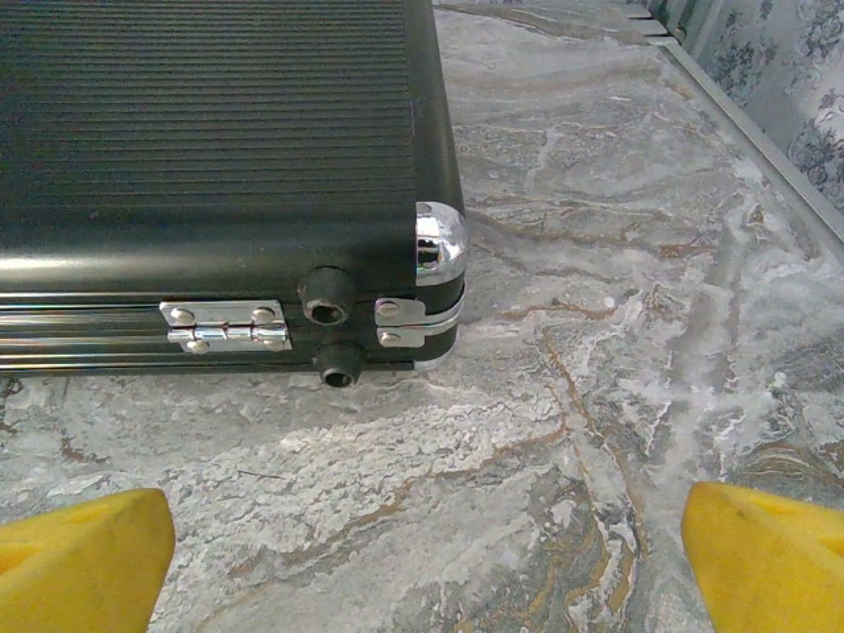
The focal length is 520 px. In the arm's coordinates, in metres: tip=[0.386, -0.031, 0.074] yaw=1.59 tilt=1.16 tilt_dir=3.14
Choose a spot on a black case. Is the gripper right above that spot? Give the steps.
Black case: pixel (218, 145)
Where the gripper would land: (421, 587)
Error right in the picture ≈ -0.059 m
Error up in the picture ≈ 0.096 m
Picture right, in the arm's axes = (cos(yaw), sin(yaw)) = (cos(1.59), sin(1.59)) = (-0.019, 1.000)
Picture up, in the arm's axes = (-sin(yaw), cos(yaw)) = (-1.000, -0.019)
Move = error right · picture right + error up · picture up = -0.059 · (-0.019, 1.000) + 0.096 · (-1.000, -0.019) = (-0.095, -0.061) m
Target = tip + move = (0.386, -0.031) + (-0.095, -0.061) = (0.291, -0.092) m
Distance to move = √((-0.095)² + (-0.061)²) = 0.113 m
Lined up (within 0.02 m)? 0.113 ≥ 0.02, so no
